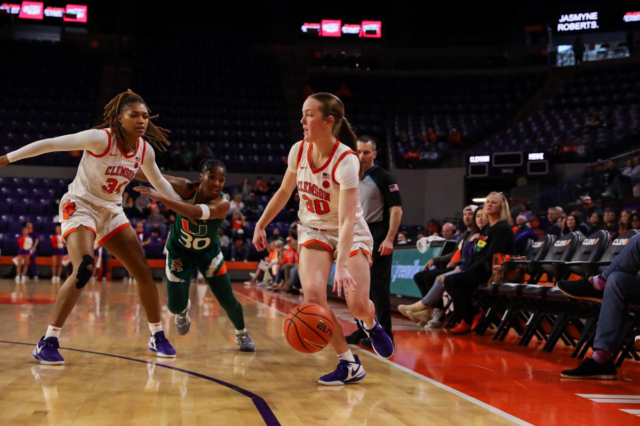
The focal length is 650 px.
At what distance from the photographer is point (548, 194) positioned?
1495 centimetres

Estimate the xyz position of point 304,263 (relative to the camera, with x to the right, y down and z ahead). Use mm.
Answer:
(-90, 288, 3738)

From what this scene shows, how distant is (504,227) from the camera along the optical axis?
670 cm

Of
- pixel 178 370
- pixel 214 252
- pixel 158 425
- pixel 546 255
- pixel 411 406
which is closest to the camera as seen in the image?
pixel 158 425

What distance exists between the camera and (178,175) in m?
20.4

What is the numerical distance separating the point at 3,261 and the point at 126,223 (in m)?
13.3

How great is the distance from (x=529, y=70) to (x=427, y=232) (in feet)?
50.9

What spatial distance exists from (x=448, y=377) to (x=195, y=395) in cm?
169

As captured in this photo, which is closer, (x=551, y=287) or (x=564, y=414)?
(x=564, y=414)

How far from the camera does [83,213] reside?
4434 mm

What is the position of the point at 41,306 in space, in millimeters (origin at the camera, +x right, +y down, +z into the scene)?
(-3717, 1258, 8750)

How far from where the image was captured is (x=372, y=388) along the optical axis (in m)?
3.76

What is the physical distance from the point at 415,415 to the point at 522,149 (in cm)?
1754

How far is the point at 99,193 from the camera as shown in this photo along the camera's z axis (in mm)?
4523

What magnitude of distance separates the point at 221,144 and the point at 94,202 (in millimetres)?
17963

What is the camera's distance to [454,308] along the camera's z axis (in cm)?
697

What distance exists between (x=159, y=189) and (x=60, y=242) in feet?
39.0

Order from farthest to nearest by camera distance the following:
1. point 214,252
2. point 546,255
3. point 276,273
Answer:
point 276,273 > point 546,255 > point 214,252

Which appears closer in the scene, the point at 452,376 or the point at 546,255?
the point at 452,376

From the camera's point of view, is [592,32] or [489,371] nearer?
[489,371]

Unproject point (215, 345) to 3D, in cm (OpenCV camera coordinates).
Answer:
(-87, 110, 541)

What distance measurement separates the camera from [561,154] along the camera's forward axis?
18703mm

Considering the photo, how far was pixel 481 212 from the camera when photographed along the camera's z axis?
716 cm
